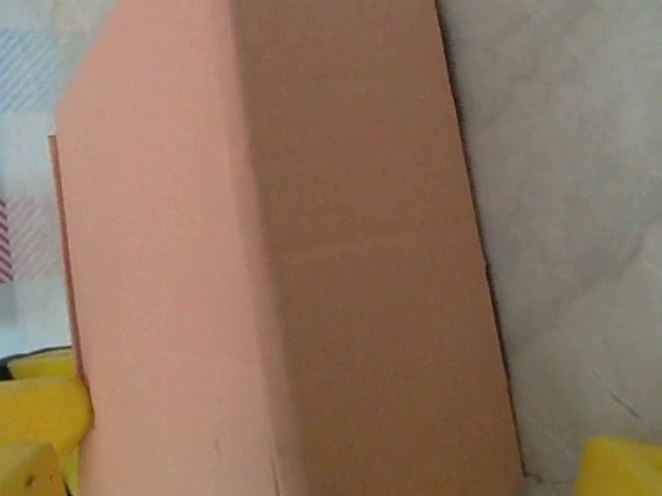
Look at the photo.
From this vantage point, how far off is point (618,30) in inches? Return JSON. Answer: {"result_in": 3.7}
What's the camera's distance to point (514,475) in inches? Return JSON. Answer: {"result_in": 4.6}
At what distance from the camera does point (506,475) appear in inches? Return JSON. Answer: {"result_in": 4.6}
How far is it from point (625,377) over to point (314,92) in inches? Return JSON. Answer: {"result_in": 2.4}
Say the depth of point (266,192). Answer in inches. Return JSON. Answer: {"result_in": 3.9}
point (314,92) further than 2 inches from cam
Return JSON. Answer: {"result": true}
